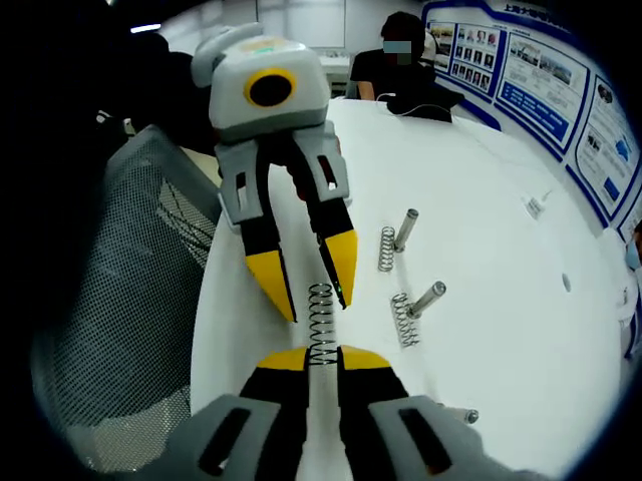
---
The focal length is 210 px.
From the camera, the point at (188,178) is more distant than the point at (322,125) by 3.8 inches.
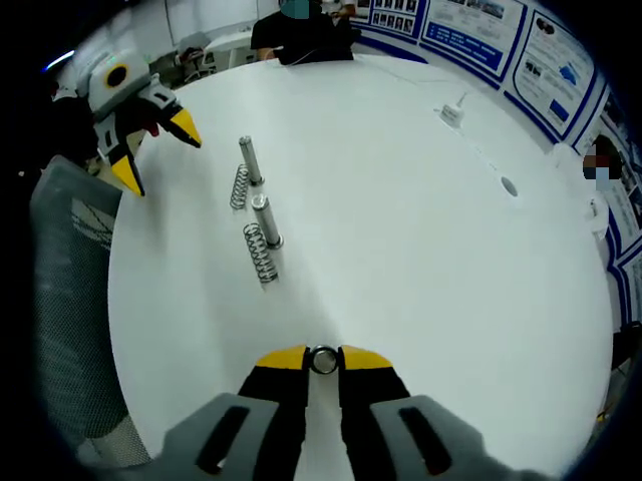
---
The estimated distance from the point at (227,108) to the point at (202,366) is 15.3 inches.
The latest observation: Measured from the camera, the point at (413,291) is 6.5 inches away.
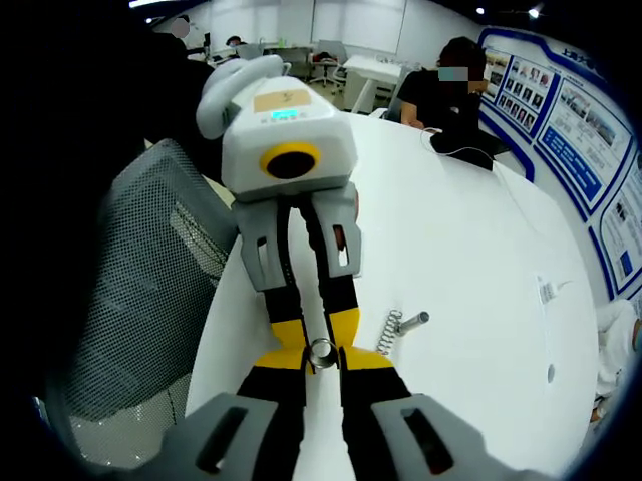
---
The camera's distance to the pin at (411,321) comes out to 7.3 inches.
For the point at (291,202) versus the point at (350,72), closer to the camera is the point at (291,202).
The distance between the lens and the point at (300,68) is 115.1 inches.
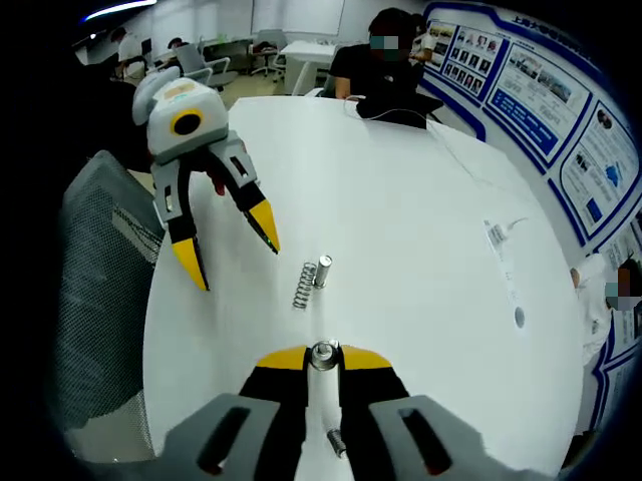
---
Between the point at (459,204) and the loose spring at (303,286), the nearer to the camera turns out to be the loose spring at (303,286).
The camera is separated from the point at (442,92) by 84.8 inches.
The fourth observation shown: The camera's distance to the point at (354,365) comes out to 3.2 inches.
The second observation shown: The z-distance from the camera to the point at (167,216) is 7.4 inches.
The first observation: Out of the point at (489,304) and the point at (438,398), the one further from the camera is the point at (489,304).
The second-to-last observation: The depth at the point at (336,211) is 5.4 inches.
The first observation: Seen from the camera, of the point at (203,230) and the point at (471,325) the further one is the point at (203,230).
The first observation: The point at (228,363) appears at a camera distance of 6.3 inches.
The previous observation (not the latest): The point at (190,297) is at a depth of 8.7 inches.
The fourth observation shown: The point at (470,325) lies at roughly 9.4 inches from the camera.
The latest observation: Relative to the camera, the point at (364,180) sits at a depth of 13.7 inches.
